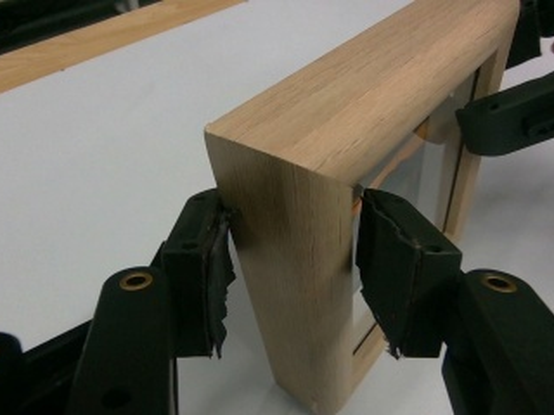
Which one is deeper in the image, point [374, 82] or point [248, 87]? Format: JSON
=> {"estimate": "point [248, 87]"}
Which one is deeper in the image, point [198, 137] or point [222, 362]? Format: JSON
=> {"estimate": "point [198, 137]"}
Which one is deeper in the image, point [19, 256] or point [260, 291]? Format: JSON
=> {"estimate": "point [19, 256]"}
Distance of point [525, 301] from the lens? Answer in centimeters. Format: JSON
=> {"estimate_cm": 6.2}
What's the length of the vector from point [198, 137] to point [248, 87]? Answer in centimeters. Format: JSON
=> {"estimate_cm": 6.9}
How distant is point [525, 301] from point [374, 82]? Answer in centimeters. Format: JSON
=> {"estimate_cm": 5.2}
